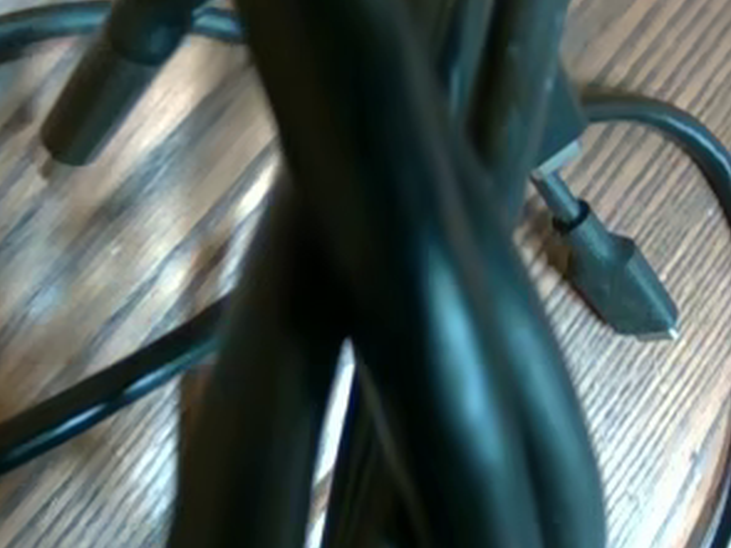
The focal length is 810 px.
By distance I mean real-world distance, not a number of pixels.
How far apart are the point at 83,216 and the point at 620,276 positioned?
9.5cm

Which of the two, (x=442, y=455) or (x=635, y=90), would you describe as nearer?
(x=442, y=455)

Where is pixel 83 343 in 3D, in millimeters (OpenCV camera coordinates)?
(-38, 10, 109)

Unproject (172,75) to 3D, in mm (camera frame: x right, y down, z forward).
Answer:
(-26, -26, 110)

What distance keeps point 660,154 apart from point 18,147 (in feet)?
0.378

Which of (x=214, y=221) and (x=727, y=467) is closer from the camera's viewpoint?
(x=214, y=221)

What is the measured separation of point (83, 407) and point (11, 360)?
0.45 inches

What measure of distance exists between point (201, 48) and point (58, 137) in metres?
0.023

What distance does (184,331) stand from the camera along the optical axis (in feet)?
0.377

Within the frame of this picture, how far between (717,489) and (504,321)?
0.529 feet

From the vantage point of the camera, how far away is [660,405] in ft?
0.556

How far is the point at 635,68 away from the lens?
15.1 cm

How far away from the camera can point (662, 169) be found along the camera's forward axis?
159 mm

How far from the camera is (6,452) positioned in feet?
0.343

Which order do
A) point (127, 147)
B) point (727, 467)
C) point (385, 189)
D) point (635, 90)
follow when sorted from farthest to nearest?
point (727, 467) > point (635, 90) > point (127, 147) > point (385, 189)

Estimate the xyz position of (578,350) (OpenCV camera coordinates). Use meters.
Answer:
(0.041, 0.015, 0.155)

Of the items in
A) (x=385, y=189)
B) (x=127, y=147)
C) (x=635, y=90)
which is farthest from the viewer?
(x=635, y=90)

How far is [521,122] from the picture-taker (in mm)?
61

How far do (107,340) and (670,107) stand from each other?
4.36 inches

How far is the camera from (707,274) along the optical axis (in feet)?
0.557

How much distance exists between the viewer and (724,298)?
0.174m

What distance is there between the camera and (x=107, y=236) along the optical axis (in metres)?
0.108
